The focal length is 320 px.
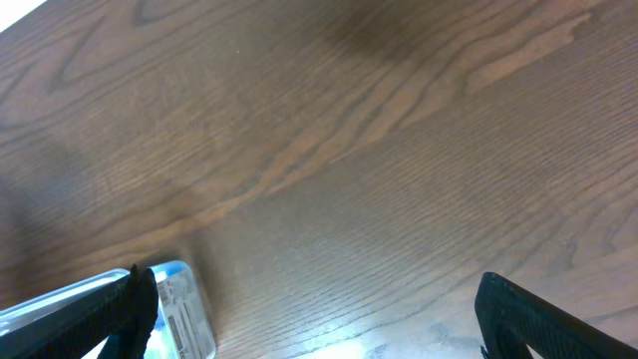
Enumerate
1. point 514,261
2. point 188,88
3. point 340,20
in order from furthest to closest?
point 188,88 > point 340,20 > point 514,261

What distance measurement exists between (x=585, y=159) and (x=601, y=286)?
0.110 m

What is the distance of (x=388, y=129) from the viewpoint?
315 millimetres

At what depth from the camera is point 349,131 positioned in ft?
1.057

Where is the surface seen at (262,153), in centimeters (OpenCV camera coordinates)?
(-5.6, -2.6, 34.0)

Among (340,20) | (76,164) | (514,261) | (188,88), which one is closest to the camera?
(514,261)

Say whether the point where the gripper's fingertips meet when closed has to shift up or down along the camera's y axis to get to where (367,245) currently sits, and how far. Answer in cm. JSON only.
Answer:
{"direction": "down", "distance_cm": 3.1}

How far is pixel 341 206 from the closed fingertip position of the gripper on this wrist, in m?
0.228

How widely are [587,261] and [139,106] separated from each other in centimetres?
47.6

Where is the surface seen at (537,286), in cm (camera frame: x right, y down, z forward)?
(19.7, 9.6, 28.4)

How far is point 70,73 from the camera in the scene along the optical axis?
39.2 centimetres

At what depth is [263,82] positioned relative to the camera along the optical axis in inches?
13.48

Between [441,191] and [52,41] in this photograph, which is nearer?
[441,191]

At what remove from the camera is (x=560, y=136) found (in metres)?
0.285

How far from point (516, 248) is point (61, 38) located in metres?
0.560

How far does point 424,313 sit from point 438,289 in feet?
0.086

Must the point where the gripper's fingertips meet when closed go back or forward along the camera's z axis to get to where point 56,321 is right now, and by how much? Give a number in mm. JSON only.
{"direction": "back", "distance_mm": 27}

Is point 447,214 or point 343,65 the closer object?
point 447,214

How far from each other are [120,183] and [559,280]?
0.458 metres

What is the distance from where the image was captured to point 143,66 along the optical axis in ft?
1.223

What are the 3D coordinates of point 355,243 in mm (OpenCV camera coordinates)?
(38, 64, 317)

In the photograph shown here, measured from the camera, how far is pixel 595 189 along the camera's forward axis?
0.913ft

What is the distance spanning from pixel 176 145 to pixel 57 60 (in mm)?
201

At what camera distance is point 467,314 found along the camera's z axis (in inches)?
11.60

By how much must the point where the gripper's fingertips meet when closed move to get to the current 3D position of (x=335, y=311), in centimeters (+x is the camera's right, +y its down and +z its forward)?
(1.9, 9.7, 22.4)

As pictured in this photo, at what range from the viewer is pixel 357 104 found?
322 mm

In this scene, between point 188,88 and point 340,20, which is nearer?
point 340,20
